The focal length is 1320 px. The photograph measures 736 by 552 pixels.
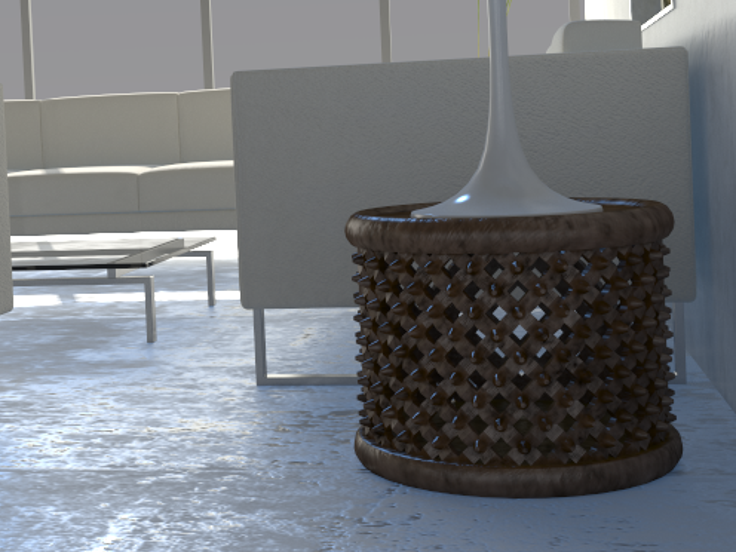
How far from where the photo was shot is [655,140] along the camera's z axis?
7.60 feet

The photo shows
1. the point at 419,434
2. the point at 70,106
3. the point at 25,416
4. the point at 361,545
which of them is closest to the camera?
the point at 361,545

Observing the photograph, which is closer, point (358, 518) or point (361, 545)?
point (361, 545)

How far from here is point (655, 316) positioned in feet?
5.96

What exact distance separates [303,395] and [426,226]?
77 cm

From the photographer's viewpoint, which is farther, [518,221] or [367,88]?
[367,88]

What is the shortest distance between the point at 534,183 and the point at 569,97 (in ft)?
1.70

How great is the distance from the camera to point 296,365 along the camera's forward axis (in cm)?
270

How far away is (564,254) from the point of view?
1.70m

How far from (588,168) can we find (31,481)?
109 centimetres

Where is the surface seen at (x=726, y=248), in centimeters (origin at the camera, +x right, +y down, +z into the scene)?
(57, -5, 217)

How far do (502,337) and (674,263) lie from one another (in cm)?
74

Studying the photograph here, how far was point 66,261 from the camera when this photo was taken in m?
3.09

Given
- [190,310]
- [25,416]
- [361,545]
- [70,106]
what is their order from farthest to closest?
1. [70,106]
2. [190,310]
3. [25,416]
4. [361,545]

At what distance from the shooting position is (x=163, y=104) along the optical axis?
5043 mm

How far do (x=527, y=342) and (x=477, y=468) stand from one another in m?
0.17

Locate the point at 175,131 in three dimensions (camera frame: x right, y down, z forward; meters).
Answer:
(-0.74, -0.56, 5.05)

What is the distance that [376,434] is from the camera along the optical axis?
72.1 inches

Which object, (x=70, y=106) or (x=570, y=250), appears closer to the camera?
(x=570, y=250)

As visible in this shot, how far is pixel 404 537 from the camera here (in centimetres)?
156

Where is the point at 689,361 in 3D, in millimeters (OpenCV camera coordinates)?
(611, 160, 2630)

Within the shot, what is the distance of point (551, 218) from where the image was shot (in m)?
1.68

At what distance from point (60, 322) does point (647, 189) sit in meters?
1.72
